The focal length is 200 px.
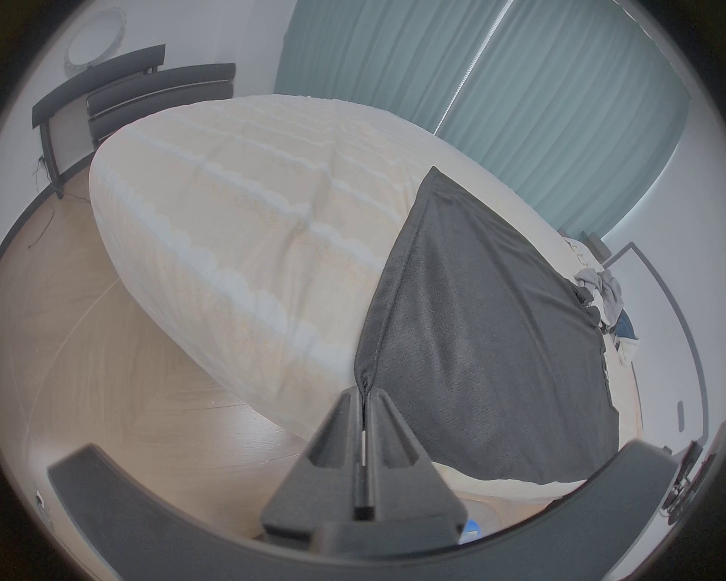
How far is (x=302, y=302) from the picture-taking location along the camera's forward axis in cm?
11.0

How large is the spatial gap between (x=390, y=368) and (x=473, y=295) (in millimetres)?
113

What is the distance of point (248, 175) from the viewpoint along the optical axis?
149mm

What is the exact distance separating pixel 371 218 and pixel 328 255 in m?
0.067

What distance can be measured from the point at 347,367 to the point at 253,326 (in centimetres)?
5.7

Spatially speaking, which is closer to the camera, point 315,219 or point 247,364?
point 247,364

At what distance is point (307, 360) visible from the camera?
9.9 centimetres

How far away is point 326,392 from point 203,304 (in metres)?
0.090

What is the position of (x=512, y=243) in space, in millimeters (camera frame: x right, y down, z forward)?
(265, -83, 285)

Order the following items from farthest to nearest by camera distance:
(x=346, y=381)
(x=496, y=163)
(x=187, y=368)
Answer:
(x=496, y=163), (x=187, y=368), (x=346, y=381)

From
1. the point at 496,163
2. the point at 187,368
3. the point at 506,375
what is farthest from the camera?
the point at 496,163

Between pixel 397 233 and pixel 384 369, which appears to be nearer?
pixel 384 369

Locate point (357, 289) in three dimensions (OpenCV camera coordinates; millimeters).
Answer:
(-2, -1, 126)

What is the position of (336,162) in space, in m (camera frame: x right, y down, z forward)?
(-0.030, -0.158, 0.215)

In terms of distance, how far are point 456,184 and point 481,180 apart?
337 millimetres

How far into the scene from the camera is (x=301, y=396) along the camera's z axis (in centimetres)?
10.2

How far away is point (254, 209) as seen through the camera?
0.430ft

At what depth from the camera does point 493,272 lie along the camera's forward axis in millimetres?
199

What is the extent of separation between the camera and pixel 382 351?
108 millimetres

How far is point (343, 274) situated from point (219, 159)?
0.599 ft

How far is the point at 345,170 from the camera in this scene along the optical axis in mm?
212

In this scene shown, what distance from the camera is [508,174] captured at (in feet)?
3.836

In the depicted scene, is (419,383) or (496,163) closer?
(419,383)
